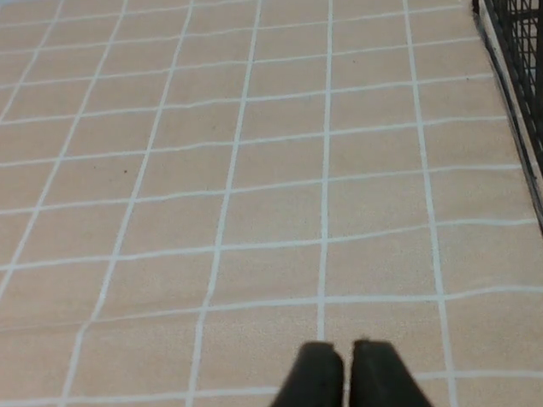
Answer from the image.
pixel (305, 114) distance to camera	447 millimetres
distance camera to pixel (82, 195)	424 millimetres
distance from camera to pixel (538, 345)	306 millimetres
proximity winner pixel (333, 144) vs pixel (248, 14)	pixel (333, 144)
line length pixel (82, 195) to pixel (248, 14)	193 millimetres
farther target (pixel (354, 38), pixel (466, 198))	pixel (354, 38)
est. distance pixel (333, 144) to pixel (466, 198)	84 millimetres
